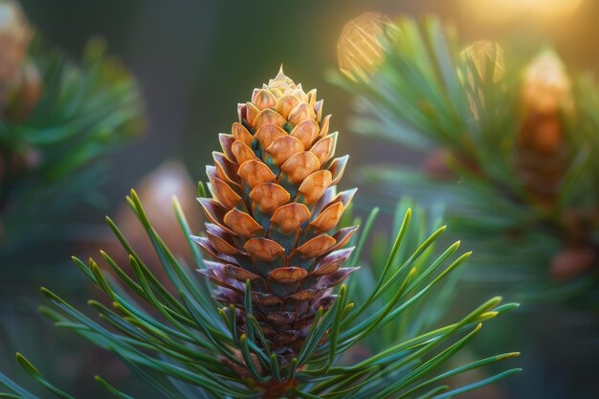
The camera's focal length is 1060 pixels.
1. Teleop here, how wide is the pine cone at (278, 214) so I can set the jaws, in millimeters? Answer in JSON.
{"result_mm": 27}
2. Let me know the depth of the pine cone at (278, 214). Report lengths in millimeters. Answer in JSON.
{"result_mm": 187}
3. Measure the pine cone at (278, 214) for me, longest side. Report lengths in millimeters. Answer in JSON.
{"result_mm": 53}
